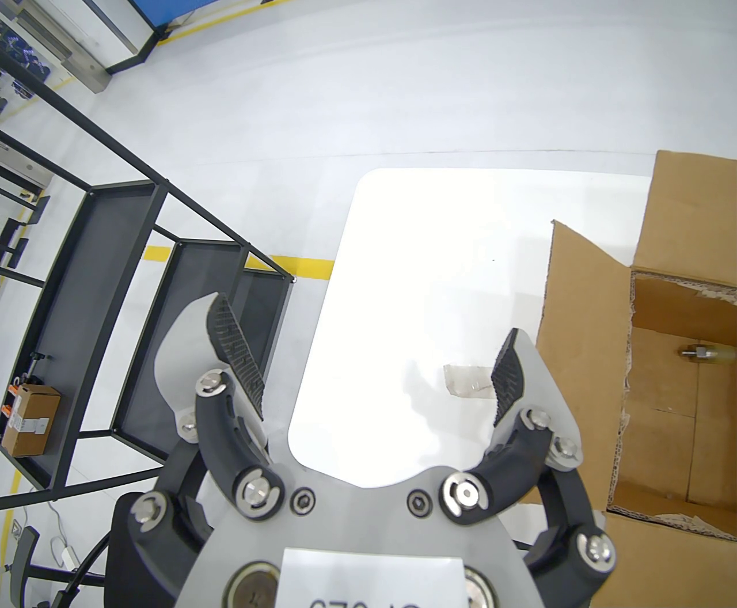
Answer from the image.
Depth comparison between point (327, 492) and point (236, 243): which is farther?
point (236, 243)

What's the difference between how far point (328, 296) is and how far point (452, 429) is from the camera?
about 11.8 cm

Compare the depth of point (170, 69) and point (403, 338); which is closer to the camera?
point (403, 338)

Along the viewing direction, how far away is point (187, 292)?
about 103.7 cm

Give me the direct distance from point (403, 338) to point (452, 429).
about 15.5 cm

